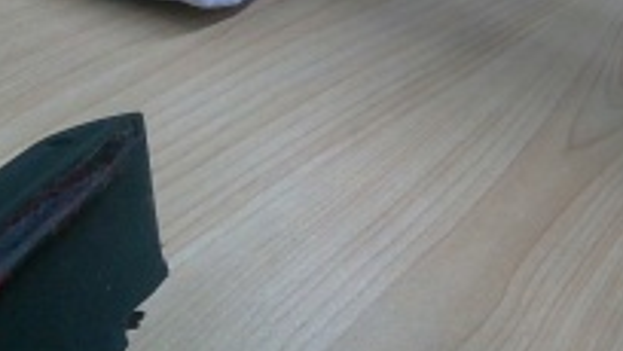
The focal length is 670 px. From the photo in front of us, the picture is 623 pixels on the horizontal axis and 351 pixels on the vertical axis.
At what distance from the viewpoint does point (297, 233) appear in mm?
173

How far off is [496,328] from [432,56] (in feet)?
0.384

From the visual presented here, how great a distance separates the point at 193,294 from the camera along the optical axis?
159 mm

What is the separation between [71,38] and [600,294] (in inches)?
7.43

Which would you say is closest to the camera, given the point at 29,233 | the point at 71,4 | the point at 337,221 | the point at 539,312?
the point at 29,233

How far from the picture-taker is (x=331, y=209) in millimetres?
179

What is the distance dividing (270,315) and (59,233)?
0.087 meters

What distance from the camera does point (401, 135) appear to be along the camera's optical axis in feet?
0.668

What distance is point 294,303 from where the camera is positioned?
0.157 m

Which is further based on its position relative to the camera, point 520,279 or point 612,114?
point 612,114

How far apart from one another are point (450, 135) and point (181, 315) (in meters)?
0.097

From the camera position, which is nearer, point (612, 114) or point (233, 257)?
point (233, 257)

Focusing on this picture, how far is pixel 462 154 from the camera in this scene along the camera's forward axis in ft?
0.648

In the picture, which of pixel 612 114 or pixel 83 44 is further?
pixel 83 44

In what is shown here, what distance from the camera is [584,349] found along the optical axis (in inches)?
5.78

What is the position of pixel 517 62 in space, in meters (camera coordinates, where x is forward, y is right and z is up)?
(0.237, 0.077, 0.042)

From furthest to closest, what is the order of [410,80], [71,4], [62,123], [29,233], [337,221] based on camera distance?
[71,4]
[410,80]
[62,123]
[337,221]
[29,233]

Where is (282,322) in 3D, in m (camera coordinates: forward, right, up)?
(0.153, -0.006, -0.032)

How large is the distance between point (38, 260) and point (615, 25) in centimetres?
25.5

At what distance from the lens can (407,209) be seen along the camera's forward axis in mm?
180

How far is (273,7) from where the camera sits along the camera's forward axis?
26.0cm

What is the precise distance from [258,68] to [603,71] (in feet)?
0.417

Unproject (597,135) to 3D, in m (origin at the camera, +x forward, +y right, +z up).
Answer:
(0.206, 0.094, 0.013)
